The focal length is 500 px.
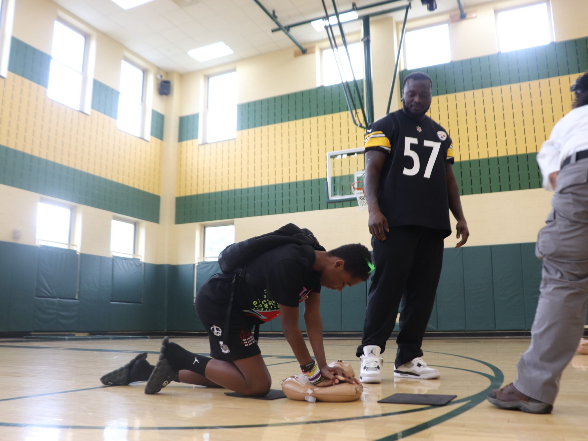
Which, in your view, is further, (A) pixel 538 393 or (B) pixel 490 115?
(B) pixel 490 115

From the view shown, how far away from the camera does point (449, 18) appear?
9.43 metres

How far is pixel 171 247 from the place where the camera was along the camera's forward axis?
1125 cm

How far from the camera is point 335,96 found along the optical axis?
10012 mm

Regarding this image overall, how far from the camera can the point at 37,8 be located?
349 inches

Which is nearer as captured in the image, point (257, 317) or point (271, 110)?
point (257, 317)

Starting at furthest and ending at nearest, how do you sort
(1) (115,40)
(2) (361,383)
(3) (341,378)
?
(1) (115,40), (2) (361,383), (3) (341,378)

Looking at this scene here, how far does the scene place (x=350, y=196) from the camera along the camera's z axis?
8.54 meters

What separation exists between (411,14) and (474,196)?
372cm

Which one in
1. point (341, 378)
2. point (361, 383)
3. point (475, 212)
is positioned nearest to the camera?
point (341, 378)

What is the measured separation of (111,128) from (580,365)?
9.31m

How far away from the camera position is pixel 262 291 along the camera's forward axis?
7.55ft

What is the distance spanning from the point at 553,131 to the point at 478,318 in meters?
7.25

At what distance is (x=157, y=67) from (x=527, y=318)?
9320 millimetres

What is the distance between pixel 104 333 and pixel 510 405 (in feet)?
29.7

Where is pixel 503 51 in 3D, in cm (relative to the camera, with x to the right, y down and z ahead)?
(382, -309, 912)

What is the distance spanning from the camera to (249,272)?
88.9 inches

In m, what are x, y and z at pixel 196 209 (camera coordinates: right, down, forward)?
(-2.17, -0.25, 11.14)

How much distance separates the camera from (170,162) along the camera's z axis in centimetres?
1142

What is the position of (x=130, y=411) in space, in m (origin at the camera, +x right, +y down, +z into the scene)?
(-0.60, 0.71, 1.84)

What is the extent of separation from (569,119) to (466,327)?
737 cm

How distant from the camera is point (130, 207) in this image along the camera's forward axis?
34.3ft

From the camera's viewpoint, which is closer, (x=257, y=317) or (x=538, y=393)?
(x=538, y=393)
